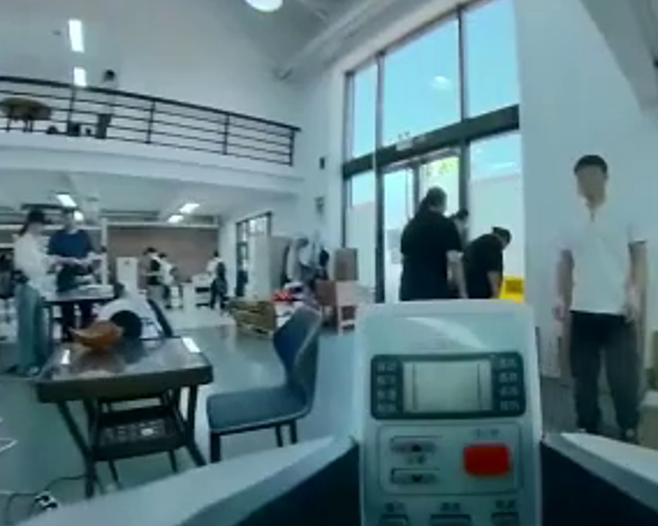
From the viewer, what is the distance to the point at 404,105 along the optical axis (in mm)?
4581

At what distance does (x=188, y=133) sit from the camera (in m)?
5.616

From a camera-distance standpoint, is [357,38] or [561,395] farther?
[357,38]

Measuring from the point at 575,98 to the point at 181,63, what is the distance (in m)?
5.783

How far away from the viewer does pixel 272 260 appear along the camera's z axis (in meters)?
6.003

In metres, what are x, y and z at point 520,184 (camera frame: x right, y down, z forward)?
(1.884, -0.827, 3.126)

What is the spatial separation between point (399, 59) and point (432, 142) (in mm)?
1652

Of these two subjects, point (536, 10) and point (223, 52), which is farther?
point (223, 52)

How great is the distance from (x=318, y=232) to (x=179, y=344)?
4057 mm

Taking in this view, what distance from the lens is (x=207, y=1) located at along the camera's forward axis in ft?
17.597

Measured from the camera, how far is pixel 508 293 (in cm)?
307.2

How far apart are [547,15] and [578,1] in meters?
0.319

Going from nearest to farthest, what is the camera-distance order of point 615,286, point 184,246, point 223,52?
1. point 615,286
2. point 223,52
3. point 184,246

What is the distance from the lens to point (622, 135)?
2.028 m

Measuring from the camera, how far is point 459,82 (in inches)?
145.87

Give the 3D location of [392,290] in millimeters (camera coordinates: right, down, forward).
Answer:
(858, 386, 4781)

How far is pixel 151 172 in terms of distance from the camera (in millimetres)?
5272

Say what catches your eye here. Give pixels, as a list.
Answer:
- remote control (446, 490)
